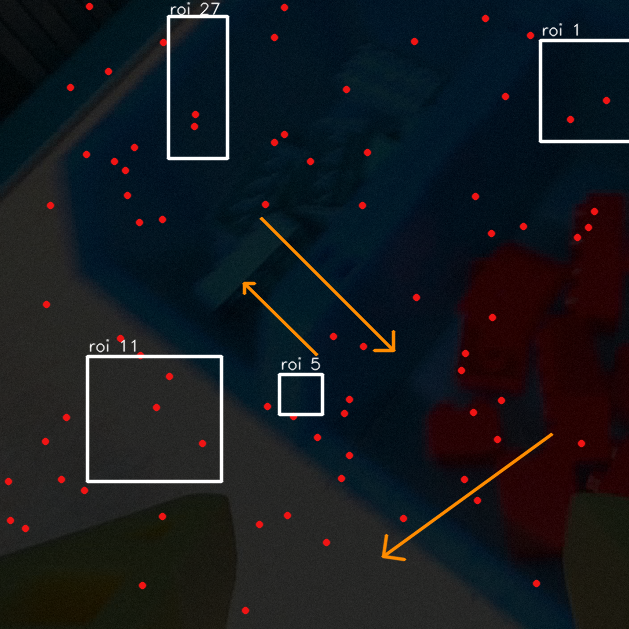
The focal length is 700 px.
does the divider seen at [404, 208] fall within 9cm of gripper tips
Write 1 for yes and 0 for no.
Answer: 0
